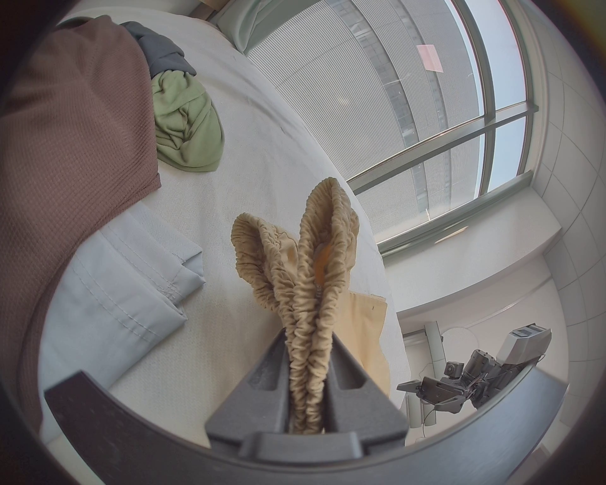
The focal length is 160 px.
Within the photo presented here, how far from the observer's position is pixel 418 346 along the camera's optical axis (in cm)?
180.9

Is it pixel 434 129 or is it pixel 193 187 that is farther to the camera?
pixel 434 129

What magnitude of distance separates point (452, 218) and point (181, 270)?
2.379 m

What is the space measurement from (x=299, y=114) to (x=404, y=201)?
134.8 cm

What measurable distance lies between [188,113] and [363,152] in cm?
140.5

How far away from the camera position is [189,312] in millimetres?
100

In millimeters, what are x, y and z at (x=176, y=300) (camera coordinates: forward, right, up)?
(89, -85, -39)

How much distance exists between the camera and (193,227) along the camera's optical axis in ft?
0.413

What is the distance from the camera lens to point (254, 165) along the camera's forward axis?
0.236 meters

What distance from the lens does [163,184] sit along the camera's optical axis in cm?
11.2

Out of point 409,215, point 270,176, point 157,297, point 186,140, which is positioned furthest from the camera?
point 409,215

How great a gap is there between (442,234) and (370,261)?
5.526 feet

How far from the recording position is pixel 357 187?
1376mm

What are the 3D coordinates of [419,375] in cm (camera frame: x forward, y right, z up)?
(159.6, 167.5, -189.7)

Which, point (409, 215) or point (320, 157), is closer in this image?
point (320, 157)

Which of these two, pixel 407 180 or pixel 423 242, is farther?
pixel 423 242

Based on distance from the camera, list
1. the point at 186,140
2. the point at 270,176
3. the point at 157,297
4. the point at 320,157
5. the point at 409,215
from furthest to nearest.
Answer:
the point at 409,215, the point at 320,157, the point at 270,176, the point at 186,140, the point at 157,297

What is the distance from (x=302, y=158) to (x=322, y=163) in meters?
0.285

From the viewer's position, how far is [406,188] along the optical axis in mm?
1409

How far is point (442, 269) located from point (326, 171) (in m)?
1.880

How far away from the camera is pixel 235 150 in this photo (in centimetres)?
20.9

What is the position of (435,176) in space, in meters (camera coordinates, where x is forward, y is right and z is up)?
(1.274, 1.313, 0.660)

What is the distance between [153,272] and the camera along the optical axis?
0.080 m
